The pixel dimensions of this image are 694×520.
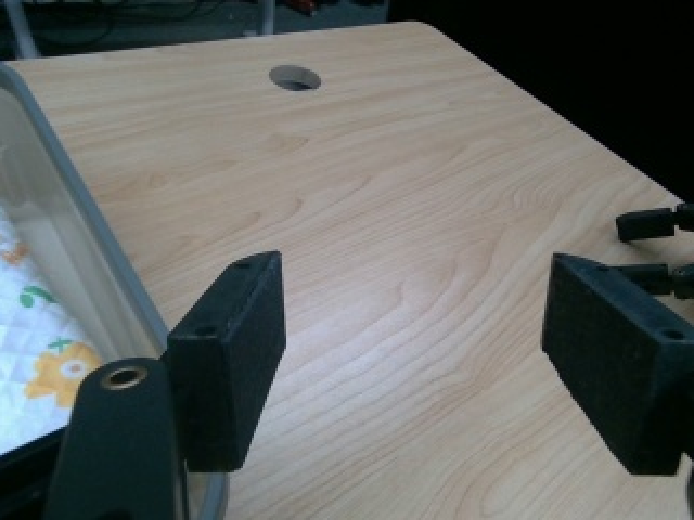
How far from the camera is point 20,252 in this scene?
0.24 m

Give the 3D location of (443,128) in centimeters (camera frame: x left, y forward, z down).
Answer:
(-9.2, 44.2, -12.5)

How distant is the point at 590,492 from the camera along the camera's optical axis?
0.24 m

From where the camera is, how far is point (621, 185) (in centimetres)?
43.8

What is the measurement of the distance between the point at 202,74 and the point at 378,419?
34.2cm

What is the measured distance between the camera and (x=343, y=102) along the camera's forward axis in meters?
0.44

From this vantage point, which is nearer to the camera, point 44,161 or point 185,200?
point 44,161

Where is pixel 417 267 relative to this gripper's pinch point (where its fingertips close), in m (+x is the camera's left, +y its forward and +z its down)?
(-0.033, 0.205, -0.002)

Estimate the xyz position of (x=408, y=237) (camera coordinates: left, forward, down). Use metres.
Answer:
(-0.045, 0.337, -0.016)

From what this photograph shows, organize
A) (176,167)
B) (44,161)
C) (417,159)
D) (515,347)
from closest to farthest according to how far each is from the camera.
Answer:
1. (44,161)
2. (515,347)
3. (176,167)
4. (417,159)

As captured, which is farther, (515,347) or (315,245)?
(315,245)

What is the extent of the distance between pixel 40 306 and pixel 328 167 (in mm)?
221

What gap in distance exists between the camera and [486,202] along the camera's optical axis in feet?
1.25

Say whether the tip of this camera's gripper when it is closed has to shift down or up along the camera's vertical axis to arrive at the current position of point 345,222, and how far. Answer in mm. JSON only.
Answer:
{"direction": "up", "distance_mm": 35}

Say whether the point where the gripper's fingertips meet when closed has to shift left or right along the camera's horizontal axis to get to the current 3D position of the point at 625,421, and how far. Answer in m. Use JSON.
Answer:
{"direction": "right", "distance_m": 0.029}

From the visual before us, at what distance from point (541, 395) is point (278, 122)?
11.44 inches

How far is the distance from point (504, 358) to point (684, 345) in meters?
0.23

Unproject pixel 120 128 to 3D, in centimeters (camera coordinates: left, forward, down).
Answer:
(16.8, 35.8, -9.8)

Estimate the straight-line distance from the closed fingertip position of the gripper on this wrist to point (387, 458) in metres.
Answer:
0.15

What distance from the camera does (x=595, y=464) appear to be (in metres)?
0.25

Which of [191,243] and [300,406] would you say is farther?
[191,243]

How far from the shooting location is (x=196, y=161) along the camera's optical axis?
349mm

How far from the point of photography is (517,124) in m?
0.48

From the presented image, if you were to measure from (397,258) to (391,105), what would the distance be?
0.20 meters

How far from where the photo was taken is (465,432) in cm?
24.7

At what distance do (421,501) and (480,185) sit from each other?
0.856ft

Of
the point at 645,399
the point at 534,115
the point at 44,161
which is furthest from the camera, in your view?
the point at 534,115
